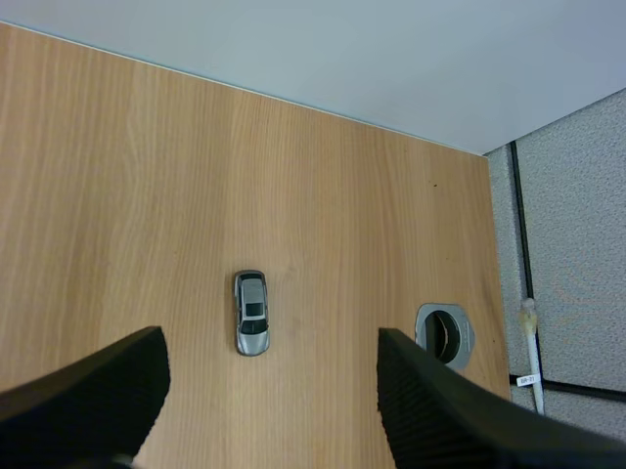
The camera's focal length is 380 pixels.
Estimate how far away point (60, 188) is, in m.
0.273
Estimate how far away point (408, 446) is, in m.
0.085
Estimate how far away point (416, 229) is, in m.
0.414
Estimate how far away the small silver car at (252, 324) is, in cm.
29.9
